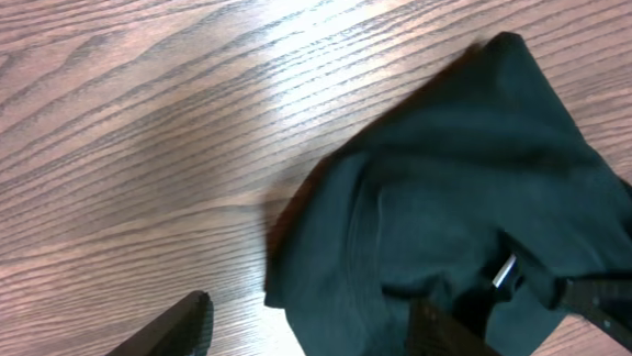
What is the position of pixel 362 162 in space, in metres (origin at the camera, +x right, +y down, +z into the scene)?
(0.033, -0.011, 0.253)

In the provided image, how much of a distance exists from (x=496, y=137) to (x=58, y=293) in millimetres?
333

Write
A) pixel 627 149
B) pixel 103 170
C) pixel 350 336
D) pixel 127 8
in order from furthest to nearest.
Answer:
pixel 627 149
pixel 350 336
pixel 103 170
pixel 127 8

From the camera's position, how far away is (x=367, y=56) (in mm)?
244

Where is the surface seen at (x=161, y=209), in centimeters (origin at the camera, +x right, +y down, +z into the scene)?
(-10.7, 2.2, 24.7)

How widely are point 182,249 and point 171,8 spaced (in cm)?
16.1

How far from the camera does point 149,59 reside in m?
0.22

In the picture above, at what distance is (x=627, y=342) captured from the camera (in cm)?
18.2

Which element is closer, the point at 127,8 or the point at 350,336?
the point at 127,8

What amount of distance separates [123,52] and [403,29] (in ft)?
0.59

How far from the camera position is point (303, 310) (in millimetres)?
259

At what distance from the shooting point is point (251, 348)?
0.29 m

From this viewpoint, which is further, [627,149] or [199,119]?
[627,149]

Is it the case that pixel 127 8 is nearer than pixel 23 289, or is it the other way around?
pixel 127 8

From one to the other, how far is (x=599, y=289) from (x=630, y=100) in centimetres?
18.2

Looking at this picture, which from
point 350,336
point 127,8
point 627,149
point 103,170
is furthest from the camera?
point 627,149

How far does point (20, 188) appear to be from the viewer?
228mm

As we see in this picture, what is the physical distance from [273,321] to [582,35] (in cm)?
32.1

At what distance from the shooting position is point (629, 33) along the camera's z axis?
0.27 meters

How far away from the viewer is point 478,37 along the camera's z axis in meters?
0.25

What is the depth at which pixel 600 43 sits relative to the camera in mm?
271

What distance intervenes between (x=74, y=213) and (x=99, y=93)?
0.273ft

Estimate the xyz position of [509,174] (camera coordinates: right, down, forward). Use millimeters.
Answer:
(135, -3, 249)
